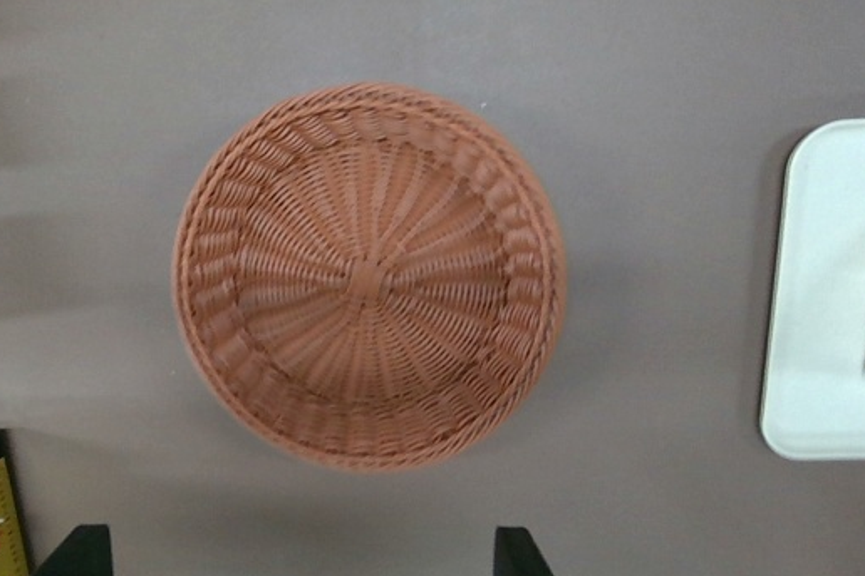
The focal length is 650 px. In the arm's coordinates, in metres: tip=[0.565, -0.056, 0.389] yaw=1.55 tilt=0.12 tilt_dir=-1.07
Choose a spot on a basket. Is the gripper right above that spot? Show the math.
Basket: at (369, 295)
Spot straight below the gripper: (388, 289)
Error right in the image: about -0.015 m
Error up in the image: about -0.004 m
Image right, in the arm's axes = (cos(yaw), sin(yaw)) = (cos(1.55), sin(1.55)) = (0.021, 1.000)
Image up, in the arm's axes = (-sin(yaw), cos(yaw)) = (-1.000, 0.021)
Move = error right * image right + error up * image up = -0.015 * (0.021, 1.000) + (-0.004) * (-1.000, 0.021) = (0.004, -0.015) m
Target = tip + move = (0.565, -0.056) + (0.004, -0.015) = (0.569, -0.071) m
Distance to move = sqrt(0.004^2 + (-0.015)^2) = 0.016 m
Lined up (within 0.02 m)? 0.016 < 0.02, so yes
